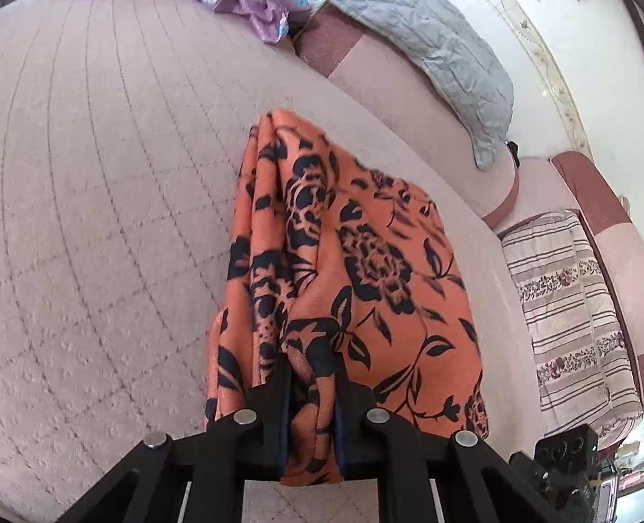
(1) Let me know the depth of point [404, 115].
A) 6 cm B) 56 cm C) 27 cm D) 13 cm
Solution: B
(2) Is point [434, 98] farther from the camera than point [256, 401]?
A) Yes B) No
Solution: A
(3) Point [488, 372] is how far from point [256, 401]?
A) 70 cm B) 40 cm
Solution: B
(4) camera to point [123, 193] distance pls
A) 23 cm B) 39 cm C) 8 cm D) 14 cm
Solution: D
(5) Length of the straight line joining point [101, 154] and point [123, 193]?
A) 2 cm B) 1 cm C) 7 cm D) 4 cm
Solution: D
